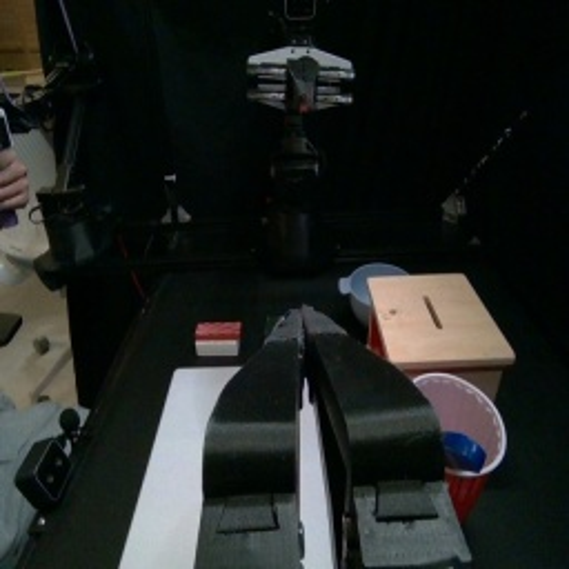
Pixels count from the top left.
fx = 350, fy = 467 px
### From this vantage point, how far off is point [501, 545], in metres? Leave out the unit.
0.356

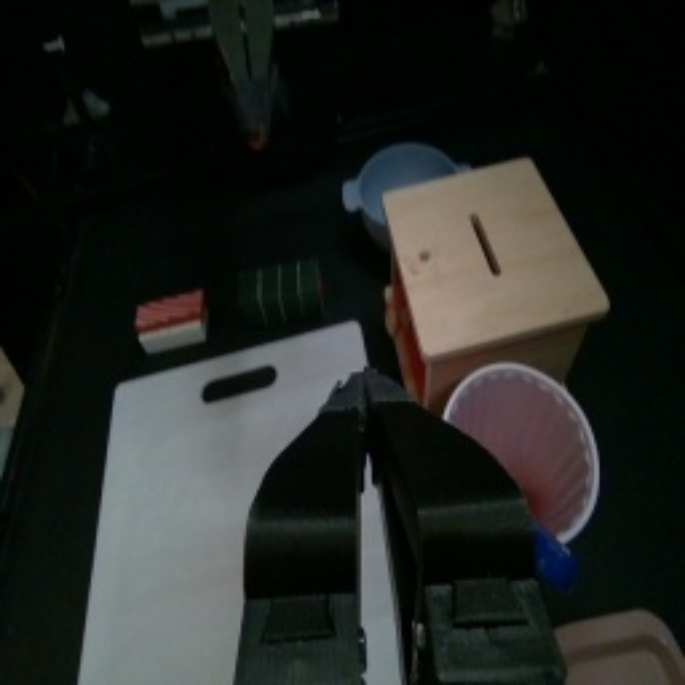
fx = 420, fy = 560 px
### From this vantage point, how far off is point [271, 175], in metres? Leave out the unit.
0.584

